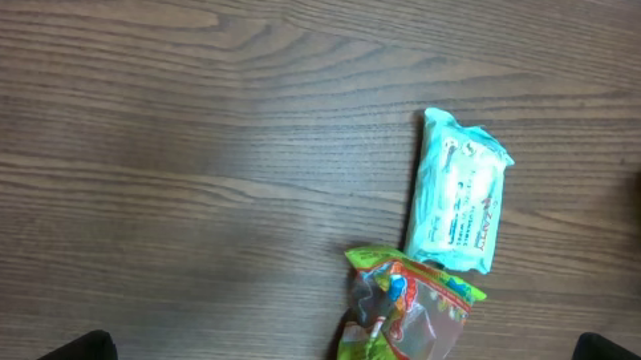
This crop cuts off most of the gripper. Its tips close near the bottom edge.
- tool tip to the packet seen at column 455, row 217, distance please
Report lengths in m. No need to be exact. Tell me briefly.
- About 0.26 m straight-line.
